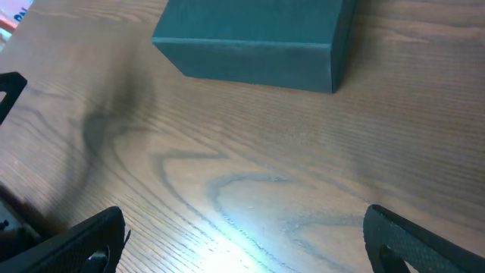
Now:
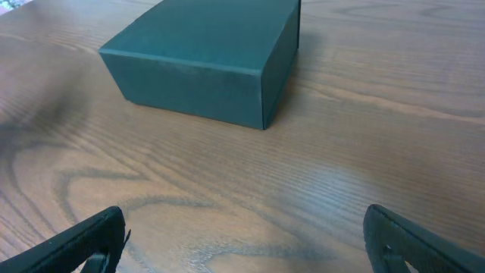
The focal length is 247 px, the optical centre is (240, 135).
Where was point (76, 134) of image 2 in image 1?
[152, 117]
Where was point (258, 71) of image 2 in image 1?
[328, 46]
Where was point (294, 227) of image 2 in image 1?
[375, 199]
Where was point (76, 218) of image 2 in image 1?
[179, 194]
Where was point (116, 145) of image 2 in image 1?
[190, 124]
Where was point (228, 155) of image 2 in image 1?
[298, 126]
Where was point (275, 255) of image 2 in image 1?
[358, 224]
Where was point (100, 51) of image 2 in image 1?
[153, 41]
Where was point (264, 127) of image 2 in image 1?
[333, 91]
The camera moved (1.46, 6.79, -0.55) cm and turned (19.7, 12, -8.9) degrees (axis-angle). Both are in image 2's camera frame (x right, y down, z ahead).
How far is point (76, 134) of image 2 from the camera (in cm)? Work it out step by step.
Same point in image 1: (152, 117)
Lens distortion: small
Without the rotation = (152, 117) rotated by (-19.7, -12, 8.9) degrees = (82, 186)
Disparity in y = 186 − 134 = 52 px
Pixels from centre = 186 − 135 = 51 px
Depth = (focal length × move down − pixels from centre × move ahead) / disparity = (247 × 6.79 − 51 × (-0.55)) / 52 = (1677.13 − (-28.05)) / 52 = 1705.18 / 52 = 32.8 cm
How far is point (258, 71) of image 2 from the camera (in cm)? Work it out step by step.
Same point in image 1: (328, 46)
Lens distortion: small
Without the rotation = (328, 46) rotated by (-19.7, -12, 8.9) degrees = (275, 146)
Disparity in y = 146 − 71 = 75 px
Pixels from centre = 146 − 135 = 11 px
Depth = (focal length × move down − pixels from centre × move ahead) / disparity = (247 × 6.79 − 11 × (-0.55)) / 75 = (1677.13 − (-6.05)) / 75 = 1683.18 / 75 = 22.4 cm
